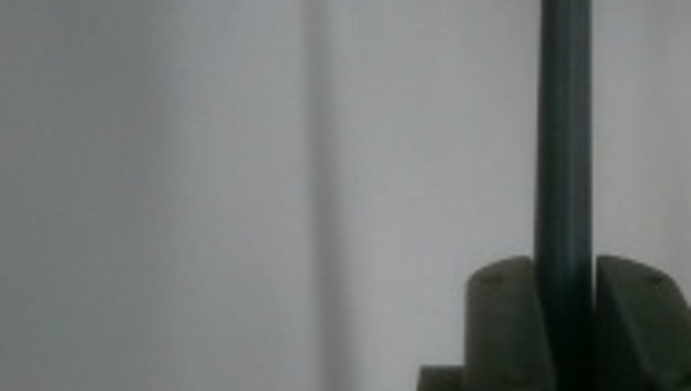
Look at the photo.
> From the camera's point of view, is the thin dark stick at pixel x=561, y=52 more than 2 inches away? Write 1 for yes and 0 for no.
1
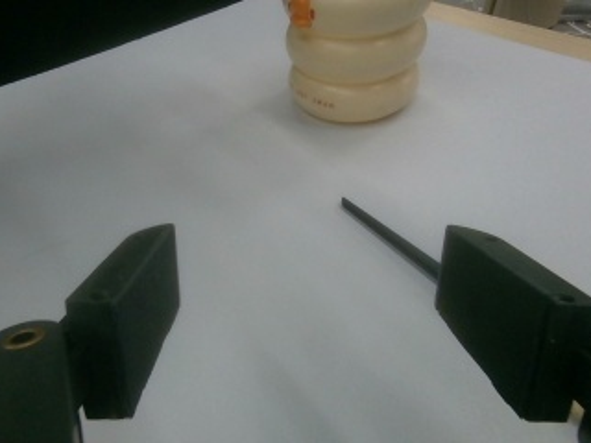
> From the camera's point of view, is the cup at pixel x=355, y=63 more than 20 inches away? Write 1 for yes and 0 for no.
0
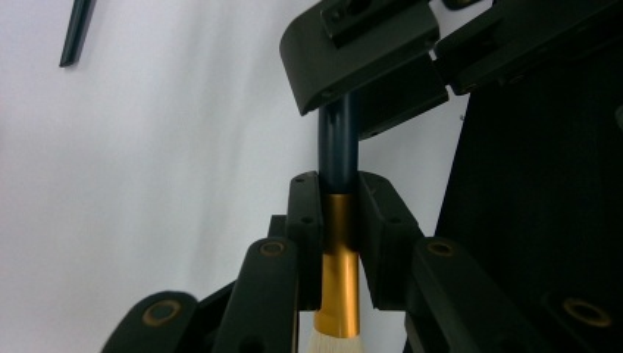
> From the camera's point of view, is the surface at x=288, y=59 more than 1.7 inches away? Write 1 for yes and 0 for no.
1
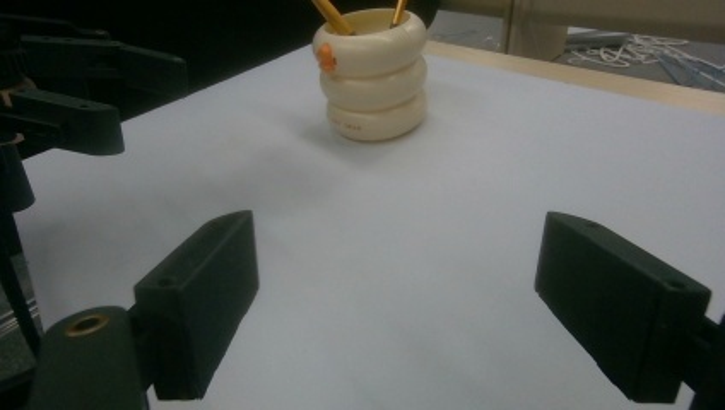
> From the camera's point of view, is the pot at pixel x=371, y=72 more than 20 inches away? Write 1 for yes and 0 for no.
0
